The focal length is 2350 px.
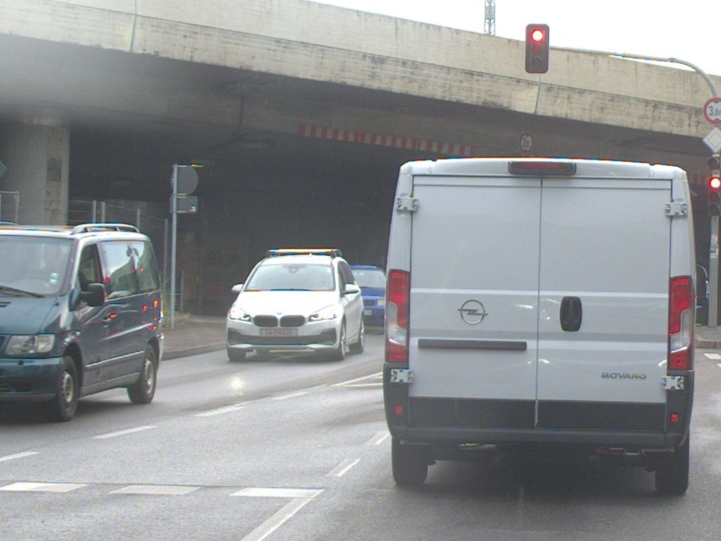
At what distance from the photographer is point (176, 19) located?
1964 inches

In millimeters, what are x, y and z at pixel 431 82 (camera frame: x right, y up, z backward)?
(1659, 4387, -55129)

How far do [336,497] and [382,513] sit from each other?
0.64 meters

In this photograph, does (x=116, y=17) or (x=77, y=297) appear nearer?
(x=77, y=297)

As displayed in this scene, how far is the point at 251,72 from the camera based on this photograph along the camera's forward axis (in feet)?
174

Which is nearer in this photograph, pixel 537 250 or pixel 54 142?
pixel 537 250

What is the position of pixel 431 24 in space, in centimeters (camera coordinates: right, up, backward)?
(166, 574, -5519)

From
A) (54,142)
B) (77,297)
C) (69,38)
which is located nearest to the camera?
(77,297)

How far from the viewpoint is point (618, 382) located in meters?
14.9

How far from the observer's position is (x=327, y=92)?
55.5m

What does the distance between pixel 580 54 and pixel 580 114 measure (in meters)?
1.48

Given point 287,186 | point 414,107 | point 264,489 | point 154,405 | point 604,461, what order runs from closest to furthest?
point 604,461 → point 264,489 → point 154,405 → point 414,107 → point 287,186

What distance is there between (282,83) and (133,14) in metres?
6.04

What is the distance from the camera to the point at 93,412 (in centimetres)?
2233

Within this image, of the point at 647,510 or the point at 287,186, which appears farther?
the point at 287,186

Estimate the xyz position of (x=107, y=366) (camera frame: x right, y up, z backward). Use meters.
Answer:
(-2.43, -0.91, -22.59)

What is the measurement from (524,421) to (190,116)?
128 ft

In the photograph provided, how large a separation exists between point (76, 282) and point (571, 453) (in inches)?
374

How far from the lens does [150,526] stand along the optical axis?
541 inches

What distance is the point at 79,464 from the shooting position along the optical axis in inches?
694

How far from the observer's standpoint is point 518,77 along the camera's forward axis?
5706 cm

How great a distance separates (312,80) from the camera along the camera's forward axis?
54.1 m

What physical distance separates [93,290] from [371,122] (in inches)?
1386
